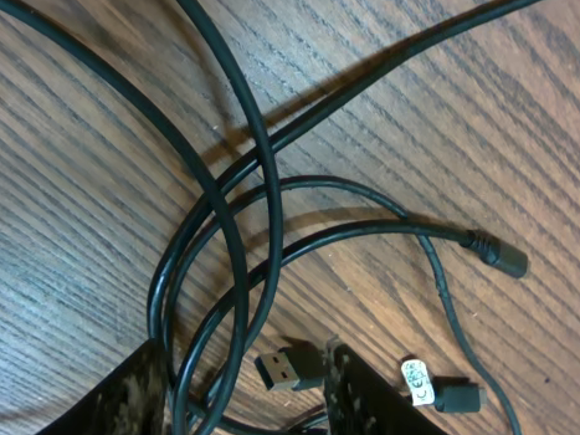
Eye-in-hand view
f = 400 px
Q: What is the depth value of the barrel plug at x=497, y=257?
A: 0.157m.
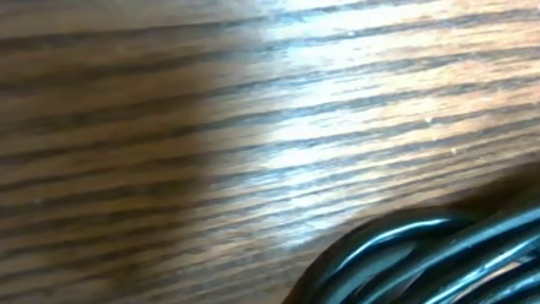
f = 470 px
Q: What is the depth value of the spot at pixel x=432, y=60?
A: 0.088m.
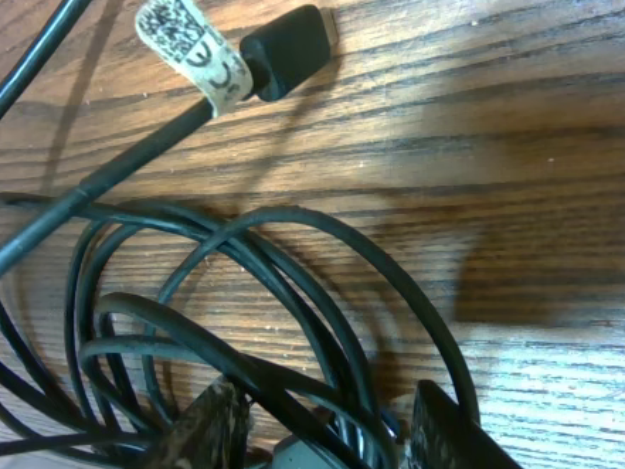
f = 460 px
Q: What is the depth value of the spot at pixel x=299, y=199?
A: 0.120m.
